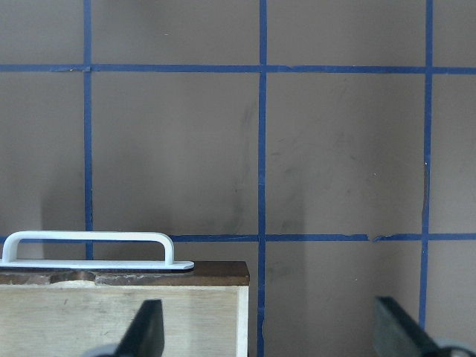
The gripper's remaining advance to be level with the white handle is 177 millimeters.
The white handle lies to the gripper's left.
